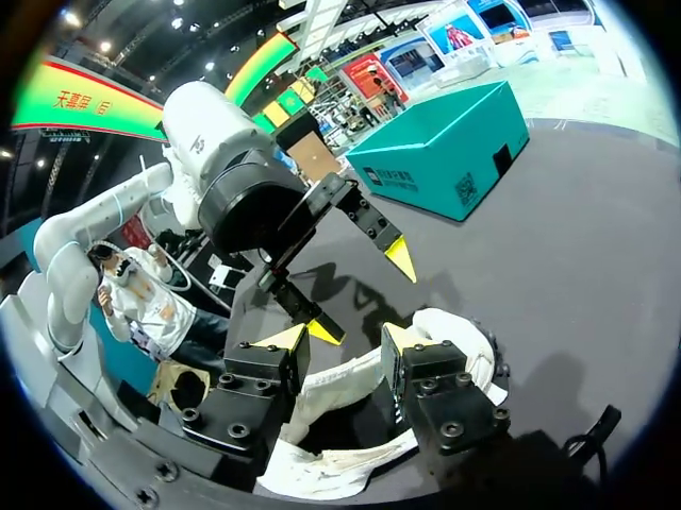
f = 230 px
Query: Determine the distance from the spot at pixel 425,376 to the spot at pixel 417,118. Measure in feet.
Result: 2.4
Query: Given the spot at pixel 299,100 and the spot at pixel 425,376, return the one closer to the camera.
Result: spot at pixel 425,376
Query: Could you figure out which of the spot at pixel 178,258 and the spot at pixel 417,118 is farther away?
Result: spot at pixel 178,258
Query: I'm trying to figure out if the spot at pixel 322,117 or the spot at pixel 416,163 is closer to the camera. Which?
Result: spot at pixel 416,163
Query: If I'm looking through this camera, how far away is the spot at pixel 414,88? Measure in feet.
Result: 19.3
